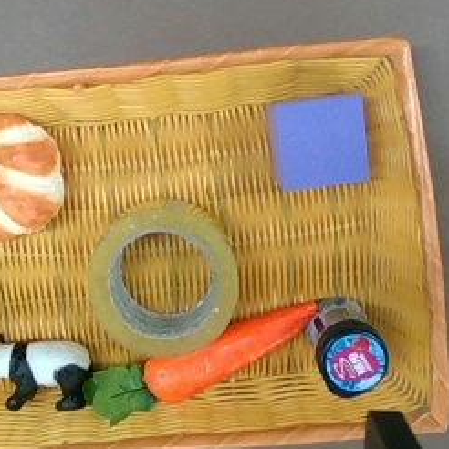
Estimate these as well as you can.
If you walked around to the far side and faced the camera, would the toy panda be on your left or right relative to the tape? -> right
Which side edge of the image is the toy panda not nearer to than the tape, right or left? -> right
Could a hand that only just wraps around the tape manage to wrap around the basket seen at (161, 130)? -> no
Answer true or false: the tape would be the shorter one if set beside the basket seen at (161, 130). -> true
